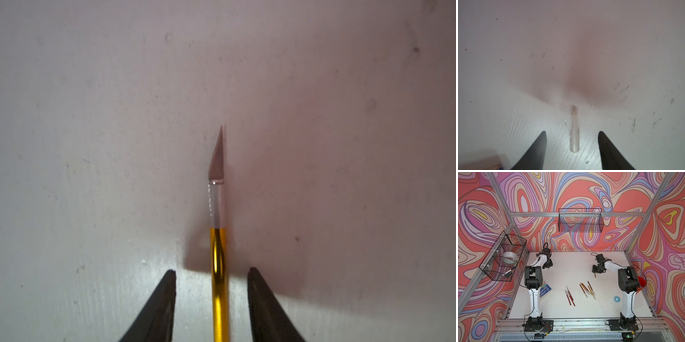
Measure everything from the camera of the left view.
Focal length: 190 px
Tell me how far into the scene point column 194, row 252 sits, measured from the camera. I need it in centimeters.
10.2cm
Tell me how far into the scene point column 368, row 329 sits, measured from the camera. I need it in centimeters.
9.5cm
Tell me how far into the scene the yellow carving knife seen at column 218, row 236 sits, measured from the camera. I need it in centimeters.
9.6cm
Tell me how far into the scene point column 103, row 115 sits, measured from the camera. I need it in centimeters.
9.7cm
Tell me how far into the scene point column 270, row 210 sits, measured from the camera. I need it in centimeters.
9.4cm
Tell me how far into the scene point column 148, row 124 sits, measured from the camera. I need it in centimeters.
9.5cm
